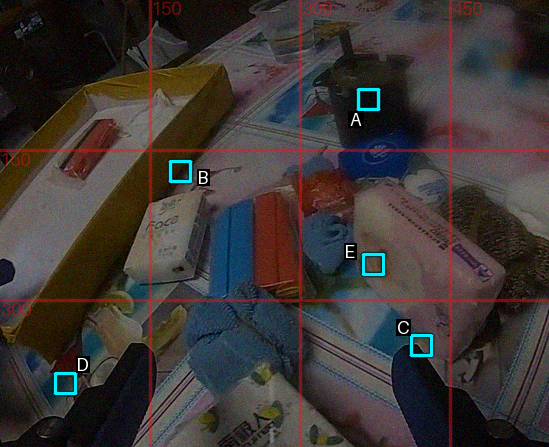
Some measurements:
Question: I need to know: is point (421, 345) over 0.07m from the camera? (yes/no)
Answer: Yes.

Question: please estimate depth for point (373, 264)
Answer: 0.189m.

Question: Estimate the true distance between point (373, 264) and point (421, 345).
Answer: 0.048m.

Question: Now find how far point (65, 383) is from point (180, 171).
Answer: 0.200m.

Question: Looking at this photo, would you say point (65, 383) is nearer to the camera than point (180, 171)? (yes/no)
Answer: Yes.

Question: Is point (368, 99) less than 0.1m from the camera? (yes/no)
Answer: No.

